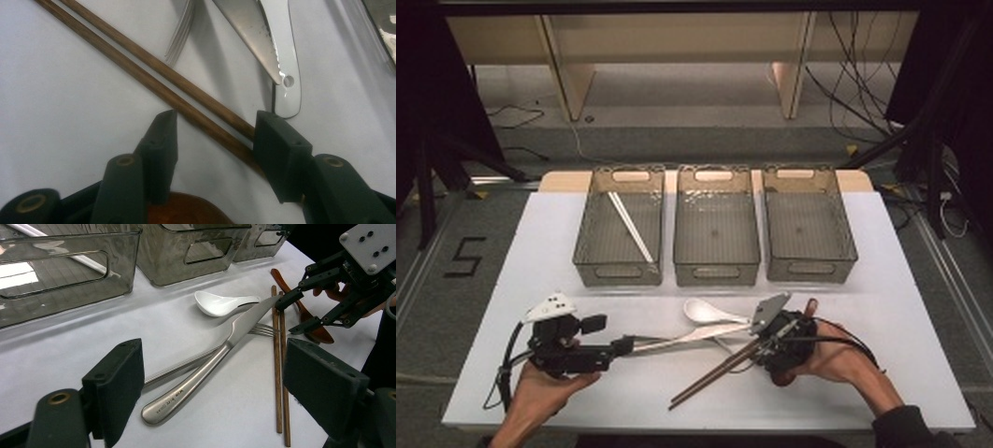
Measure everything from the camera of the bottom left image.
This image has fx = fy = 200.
the surface at column 99, row 413 observed depth (mm): 64
sensor-to-white ceramic soup spoon located at column 220, row 302 distance (mm): 267
the surface at column 34, row 269 camera range (mm): 212
distance between the steel table knife located at column 212, row 359 and the white ceramic soup spoon located at column 220, row 302 (mm): 95
sensor-to-steel table knife located at column 212, row 359 distance (mm): 202
